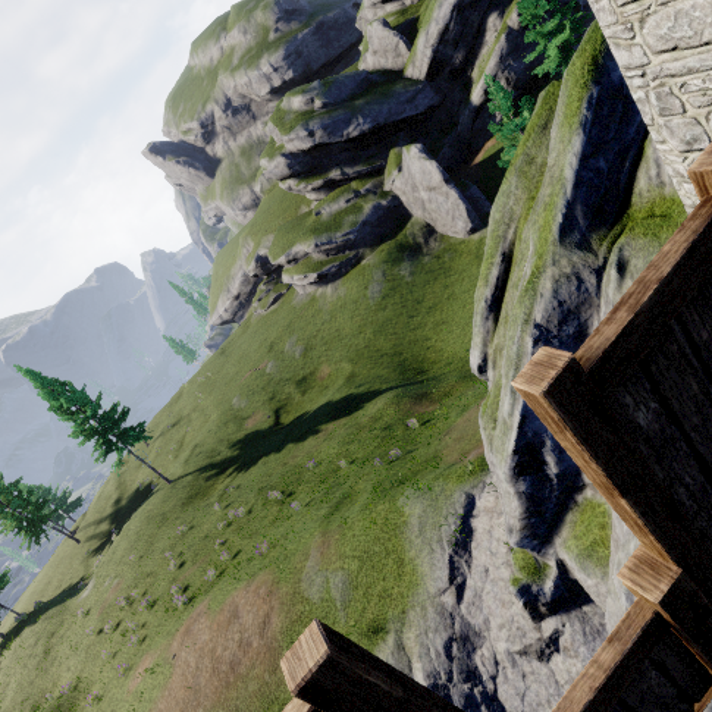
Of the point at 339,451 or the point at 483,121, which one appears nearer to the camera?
the point at 339,451

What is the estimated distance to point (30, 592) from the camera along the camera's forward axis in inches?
1903

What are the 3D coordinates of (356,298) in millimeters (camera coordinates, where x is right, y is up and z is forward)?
(-189, 5415, 44054)

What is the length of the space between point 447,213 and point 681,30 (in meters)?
37.3

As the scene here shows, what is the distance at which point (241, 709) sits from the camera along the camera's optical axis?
1664 cm

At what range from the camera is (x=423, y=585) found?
15.3 m

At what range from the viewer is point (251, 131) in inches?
2769

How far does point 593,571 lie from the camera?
10.6m

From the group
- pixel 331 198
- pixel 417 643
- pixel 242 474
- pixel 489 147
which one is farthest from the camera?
pixel 331 198

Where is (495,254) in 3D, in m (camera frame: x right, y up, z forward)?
(3.27, 2.44, 11.53)

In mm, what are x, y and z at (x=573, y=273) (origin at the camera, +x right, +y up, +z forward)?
(4121, 1596, 9419)

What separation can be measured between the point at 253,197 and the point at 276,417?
4433 centimetres

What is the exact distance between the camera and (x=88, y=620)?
30883mm

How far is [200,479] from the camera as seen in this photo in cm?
3766

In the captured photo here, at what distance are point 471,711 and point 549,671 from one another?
2.61 m

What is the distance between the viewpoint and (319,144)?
146 feet

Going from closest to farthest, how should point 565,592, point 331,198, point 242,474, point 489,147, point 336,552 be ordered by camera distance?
point 565,592, point 336,552, point 242,474, point 489,147, point 331,198

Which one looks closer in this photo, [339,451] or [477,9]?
[339,451]

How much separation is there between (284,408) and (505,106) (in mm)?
27128

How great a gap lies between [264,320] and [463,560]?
4398 centimetres

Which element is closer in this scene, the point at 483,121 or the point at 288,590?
the point at 288,590

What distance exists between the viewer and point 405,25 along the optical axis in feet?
148

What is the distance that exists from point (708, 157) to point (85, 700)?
34.0 meters
